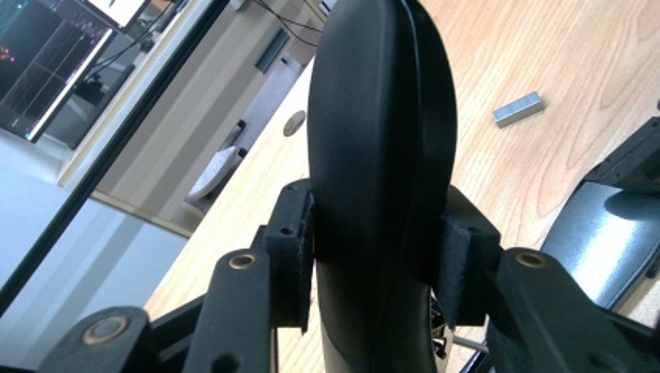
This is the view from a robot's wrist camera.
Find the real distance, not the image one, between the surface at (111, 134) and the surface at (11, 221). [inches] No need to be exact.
approx 19 in
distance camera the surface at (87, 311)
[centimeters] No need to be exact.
Close to 134 cm.
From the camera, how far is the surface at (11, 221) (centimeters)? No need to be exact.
Roughly 113 cm.
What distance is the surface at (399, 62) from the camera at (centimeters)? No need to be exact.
That's 6 cm.
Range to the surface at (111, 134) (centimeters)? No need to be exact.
Approximately 104 cm.
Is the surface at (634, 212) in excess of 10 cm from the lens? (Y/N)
Y
